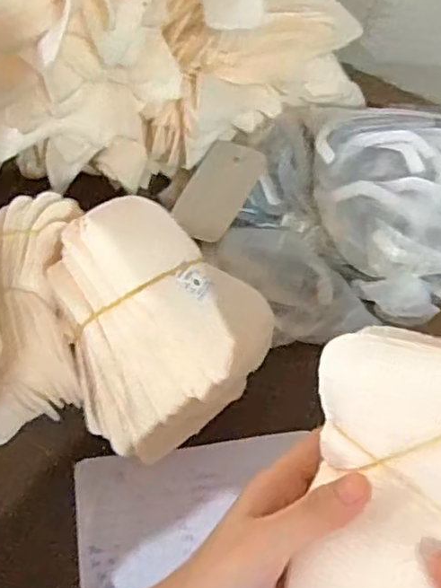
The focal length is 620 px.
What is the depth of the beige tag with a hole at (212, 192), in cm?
52.3
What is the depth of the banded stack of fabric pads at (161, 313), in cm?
42.3
